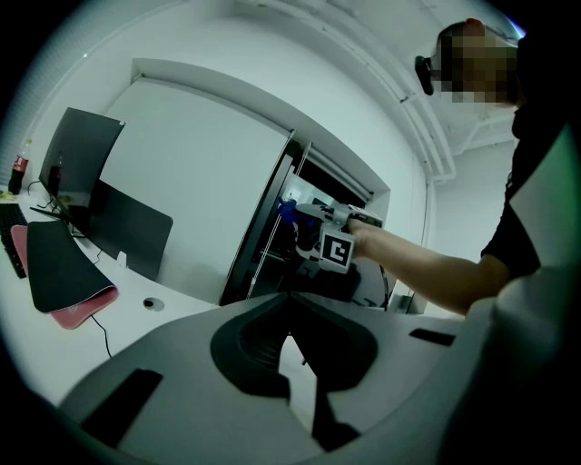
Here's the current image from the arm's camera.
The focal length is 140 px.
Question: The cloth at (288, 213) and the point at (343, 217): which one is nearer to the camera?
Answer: That would be the point at (343, 217).

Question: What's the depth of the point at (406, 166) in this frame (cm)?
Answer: The camera is 113.1 cm from the point at (406, 166).

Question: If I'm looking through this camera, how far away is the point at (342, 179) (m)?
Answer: It's 0.981 m away.

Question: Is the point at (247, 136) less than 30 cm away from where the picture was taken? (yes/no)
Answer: No.

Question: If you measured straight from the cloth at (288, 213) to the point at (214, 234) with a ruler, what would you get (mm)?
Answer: ~470 mm

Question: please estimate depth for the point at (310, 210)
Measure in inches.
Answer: 11.5 in from the camera.

